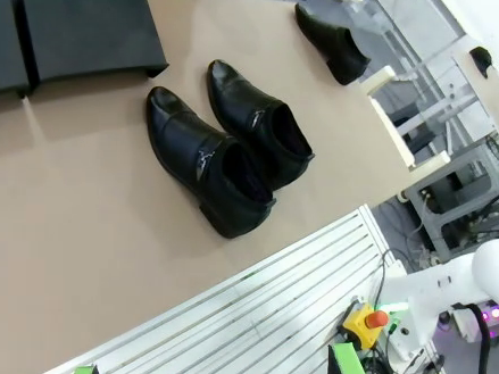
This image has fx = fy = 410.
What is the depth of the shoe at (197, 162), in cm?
61.8
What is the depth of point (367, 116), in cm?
99.6
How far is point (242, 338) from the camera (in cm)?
75.8
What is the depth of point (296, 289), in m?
0.859
